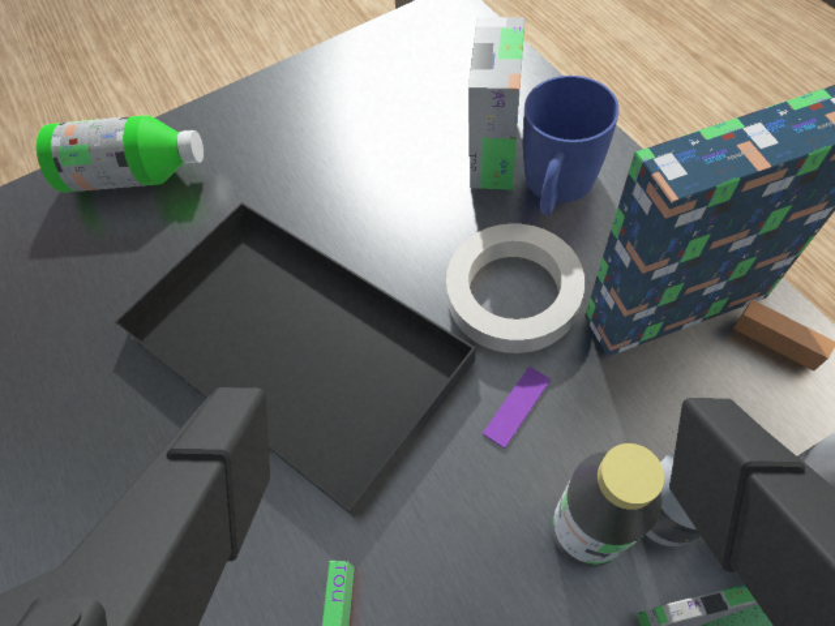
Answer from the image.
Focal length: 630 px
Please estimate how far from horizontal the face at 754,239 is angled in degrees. Roughly 90 degrees
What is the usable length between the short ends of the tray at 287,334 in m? Roughly 0.258 m
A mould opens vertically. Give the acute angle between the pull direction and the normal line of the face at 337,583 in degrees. Roughly 1 degree
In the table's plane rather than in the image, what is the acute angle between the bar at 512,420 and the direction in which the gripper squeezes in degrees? Roughly 55 degrees
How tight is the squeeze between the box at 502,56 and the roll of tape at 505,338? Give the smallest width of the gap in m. Roughly 0.057 m
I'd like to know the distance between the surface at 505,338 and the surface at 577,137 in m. Roughly 0.225 m
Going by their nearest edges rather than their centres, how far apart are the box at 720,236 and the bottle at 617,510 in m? Roughly 0.110 m
